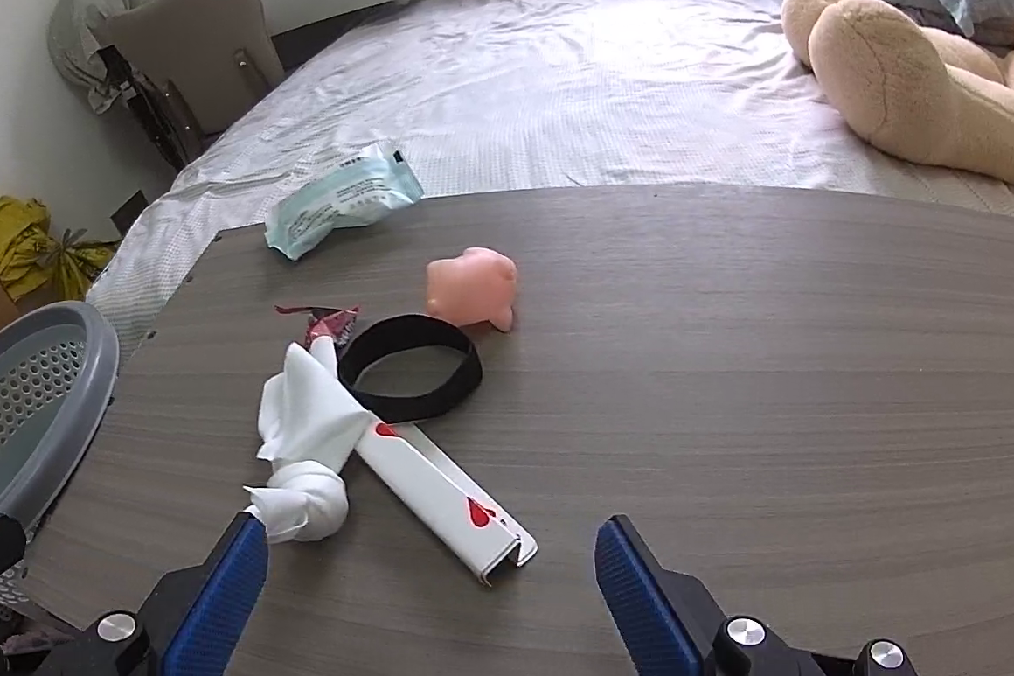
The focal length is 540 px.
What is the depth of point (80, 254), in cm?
120.6
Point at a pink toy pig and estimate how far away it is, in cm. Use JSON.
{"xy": [473, 287], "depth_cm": 23.4}
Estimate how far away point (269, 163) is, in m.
0.72
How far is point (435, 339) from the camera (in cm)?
25.2
